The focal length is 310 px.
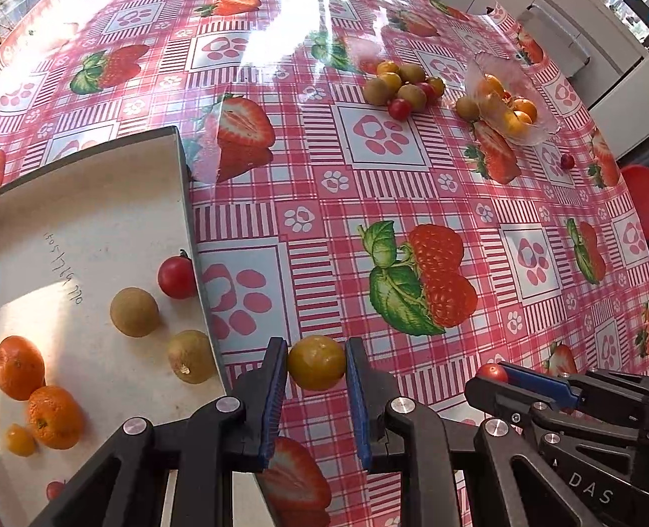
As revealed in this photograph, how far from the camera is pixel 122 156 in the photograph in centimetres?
15.8

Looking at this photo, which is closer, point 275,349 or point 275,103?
point 275,349

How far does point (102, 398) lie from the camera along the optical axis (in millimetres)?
130

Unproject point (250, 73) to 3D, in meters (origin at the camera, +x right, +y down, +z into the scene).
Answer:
(-0.065, -0.169, 0.230)

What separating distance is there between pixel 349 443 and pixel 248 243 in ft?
0.448

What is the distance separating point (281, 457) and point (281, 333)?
74 mm

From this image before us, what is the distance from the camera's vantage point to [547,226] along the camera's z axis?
0.254m

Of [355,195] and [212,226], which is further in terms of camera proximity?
[355,195]

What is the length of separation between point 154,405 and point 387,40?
1.371 feet

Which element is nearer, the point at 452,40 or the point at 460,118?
the point at 460,118

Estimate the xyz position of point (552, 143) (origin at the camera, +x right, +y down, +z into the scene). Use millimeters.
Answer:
(316, -166, 317)

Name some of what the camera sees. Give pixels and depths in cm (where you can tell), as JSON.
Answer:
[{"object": "small yellow fruit", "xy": [20, 439]}, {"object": "cherry tomato", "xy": [177, 277], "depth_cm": 14.7}, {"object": "small yellow-orange fruit", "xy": [316, 366], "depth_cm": 11.0}, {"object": "tray", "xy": [181, 186]}]

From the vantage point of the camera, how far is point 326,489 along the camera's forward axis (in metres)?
0.148

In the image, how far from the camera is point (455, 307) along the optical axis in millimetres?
202

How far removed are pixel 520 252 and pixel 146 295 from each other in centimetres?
28.2

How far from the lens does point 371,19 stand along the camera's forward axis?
12.22 inches

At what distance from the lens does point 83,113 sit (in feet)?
0.610

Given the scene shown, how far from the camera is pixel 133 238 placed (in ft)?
0.533
